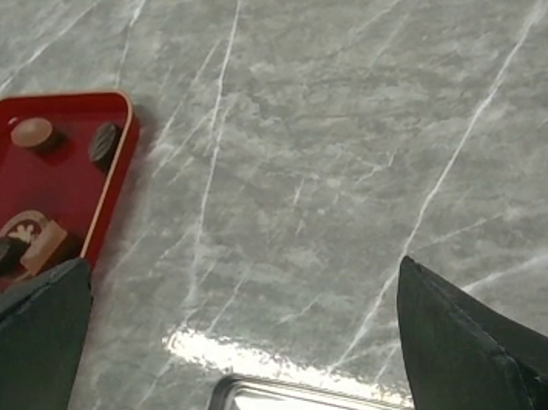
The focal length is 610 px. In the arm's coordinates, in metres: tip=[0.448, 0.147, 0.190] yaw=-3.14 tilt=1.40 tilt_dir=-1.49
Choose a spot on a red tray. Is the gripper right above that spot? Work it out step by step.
Red tray: pixel (59, 184)
Spot straight below the gripper: (409, 400)
Offset right in the picture ≈ -0.244 m
Offset up in the picture ≈ 0.175 m
Picture right, in the arm's axes = (cos(yaw), sin(yaw)) = (cos(-3.14), sin(-3.14)) = (-1.000, -0.002)
Picture up, in the arm's axes = (-sin(yaw), cos(yaw)) = (0.002, -1.000)
Move = offset right × picture right + offset up × picture up = -0.244 × (-1.000, -0.002) + 0.175 × (0.002, -1.000) = (0.244, -0.175) m
Target = tip + move = (0.448, 0.147) + (0.244, -0.175) = (0.692, -0.028) m
Distance to move = √(0.244² + (-0.175)²) = 0.300 m
Lined up (within 0.02 m)? 0.300 ≥ 0.02, so no
